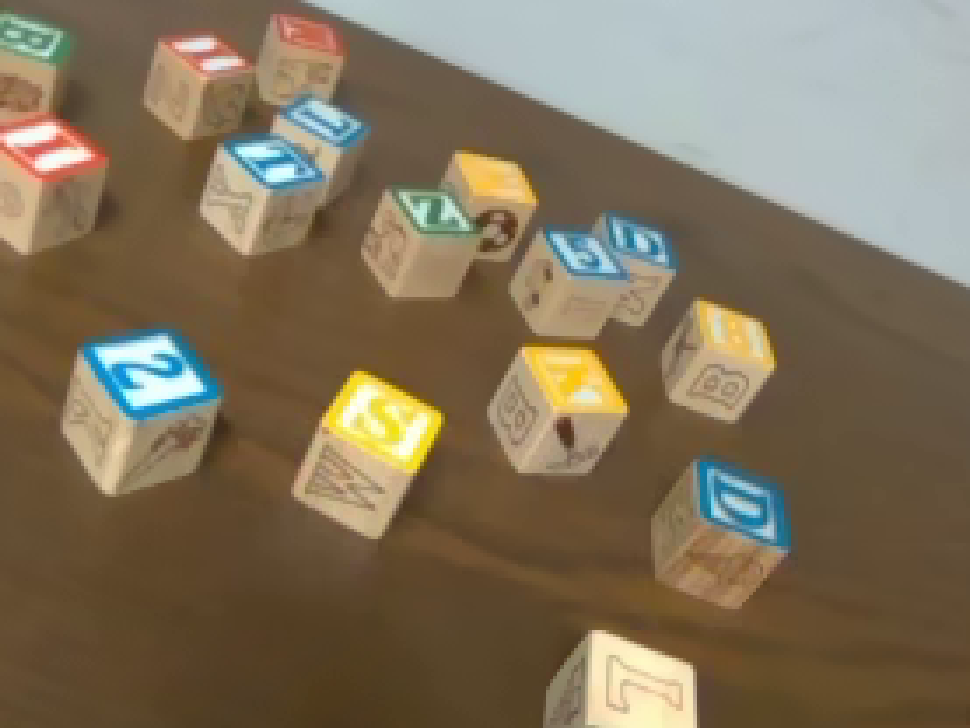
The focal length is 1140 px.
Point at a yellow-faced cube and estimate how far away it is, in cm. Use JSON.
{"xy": [379, 428], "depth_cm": 31.9}
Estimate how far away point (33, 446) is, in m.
0.31
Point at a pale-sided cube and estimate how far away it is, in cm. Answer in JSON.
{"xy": [145, 393], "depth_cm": 29.6}
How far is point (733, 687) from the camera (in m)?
0.34
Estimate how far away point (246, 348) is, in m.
0.38
